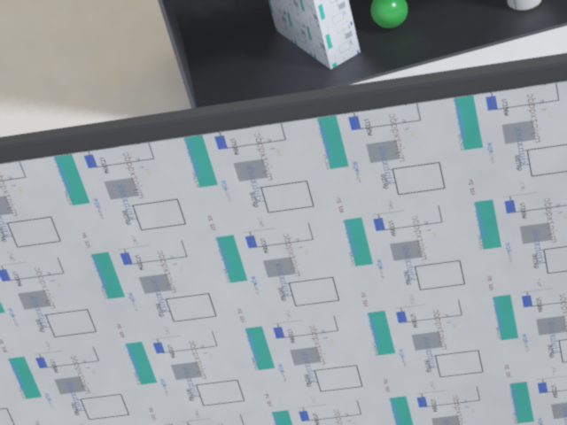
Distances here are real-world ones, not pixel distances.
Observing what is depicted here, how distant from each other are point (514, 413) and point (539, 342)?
0.162ft

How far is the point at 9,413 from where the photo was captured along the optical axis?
896mm

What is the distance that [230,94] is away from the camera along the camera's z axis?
9.258ft

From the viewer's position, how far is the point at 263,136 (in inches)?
30.56

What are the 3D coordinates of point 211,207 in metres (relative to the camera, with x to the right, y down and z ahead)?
(-0.031, -0.002, 0.803)

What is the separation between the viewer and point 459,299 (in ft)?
2.737

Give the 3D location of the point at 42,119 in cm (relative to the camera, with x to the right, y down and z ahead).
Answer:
(-37.8, -14.6, 289.0)

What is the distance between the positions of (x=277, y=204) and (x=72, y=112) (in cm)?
211.5

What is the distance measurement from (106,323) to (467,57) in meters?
1.975

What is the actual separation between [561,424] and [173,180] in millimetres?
234

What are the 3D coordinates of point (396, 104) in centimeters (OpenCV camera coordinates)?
(4.7, -4.5, 76.3)

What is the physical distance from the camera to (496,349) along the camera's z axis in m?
0.854

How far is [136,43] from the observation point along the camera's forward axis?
2.991 m

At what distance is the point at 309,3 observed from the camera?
2.750 m

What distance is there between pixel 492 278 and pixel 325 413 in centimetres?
11.7

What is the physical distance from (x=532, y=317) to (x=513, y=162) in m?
0.092

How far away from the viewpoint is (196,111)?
77.5 centimetres

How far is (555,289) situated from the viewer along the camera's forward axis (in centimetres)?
82.8
